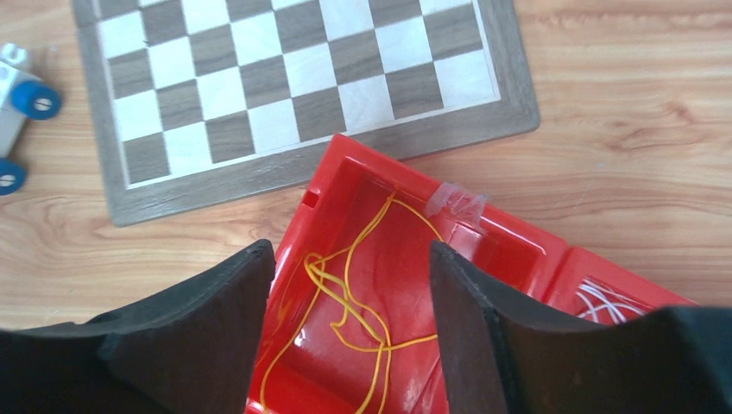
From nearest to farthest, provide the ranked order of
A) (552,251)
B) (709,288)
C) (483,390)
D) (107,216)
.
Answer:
(483,390), (552,251), (709,288), (107,216)

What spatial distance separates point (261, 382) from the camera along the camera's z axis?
0.227m

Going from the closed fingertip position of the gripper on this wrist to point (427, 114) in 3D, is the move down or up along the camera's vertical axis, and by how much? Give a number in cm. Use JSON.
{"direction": "up", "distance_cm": 7.4}

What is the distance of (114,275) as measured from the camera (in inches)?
10.89

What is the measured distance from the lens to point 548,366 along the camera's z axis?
0.052 m

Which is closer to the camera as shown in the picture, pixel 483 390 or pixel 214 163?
pixel 483 390

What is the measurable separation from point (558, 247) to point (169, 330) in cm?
15.6

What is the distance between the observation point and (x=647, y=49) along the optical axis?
0.234 m

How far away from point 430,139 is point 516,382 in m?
0.179

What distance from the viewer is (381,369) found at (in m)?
0.247

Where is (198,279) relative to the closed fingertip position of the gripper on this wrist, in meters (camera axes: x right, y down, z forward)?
(-0.039, 0.002, -0.048)

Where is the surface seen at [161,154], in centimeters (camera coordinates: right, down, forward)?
(-13.5, -3.4, 24.8)

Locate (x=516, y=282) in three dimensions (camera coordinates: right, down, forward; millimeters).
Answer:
(76, 38, 181)

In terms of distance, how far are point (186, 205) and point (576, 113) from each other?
0.862ft

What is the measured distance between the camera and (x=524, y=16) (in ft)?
0.799

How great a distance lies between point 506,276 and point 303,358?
146mm

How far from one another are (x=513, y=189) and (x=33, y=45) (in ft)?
1.254

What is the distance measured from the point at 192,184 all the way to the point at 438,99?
168 millimetres

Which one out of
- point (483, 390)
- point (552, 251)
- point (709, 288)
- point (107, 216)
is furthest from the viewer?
point (107, 216)

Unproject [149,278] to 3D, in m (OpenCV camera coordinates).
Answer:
(-0.158, 0.054, 0.273)

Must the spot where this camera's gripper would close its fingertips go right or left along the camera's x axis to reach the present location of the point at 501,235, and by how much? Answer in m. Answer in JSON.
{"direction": "right", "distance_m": 0.070}

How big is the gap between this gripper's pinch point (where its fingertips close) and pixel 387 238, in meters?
0.103

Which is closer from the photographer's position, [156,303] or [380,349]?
[156,303]

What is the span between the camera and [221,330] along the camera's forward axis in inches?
3.76

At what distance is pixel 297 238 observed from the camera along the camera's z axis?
0.584ft

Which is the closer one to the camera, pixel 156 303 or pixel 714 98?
pixel 156 303

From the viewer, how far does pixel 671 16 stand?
0.765 feet
